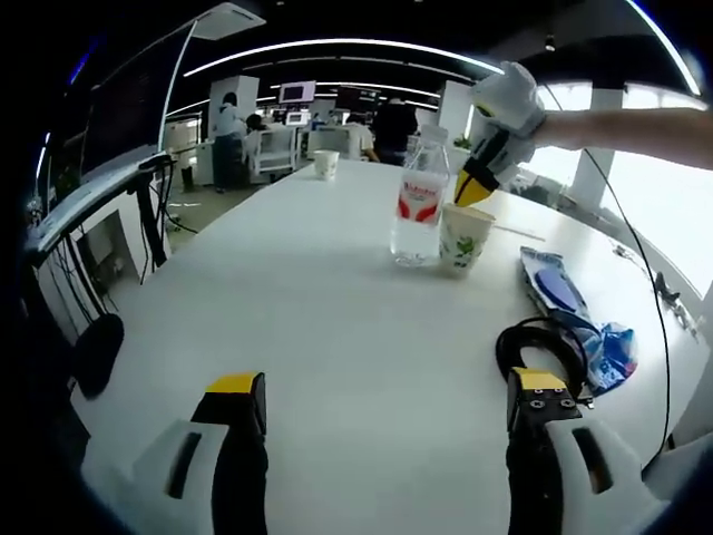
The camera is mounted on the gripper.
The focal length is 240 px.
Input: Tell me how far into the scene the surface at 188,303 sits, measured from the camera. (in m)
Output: 0.192 meters
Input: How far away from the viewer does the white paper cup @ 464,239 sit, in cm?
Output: 26.8 centimeters
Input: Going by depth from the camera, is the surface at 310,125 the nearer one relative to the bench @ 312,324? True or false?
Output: false
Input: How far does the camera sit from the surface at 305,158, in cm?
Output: 272.4 centimeters
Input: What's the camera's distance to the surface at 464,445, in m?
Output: 0.126 meters
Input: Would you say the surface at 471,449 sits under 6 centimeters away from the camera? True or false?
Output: false
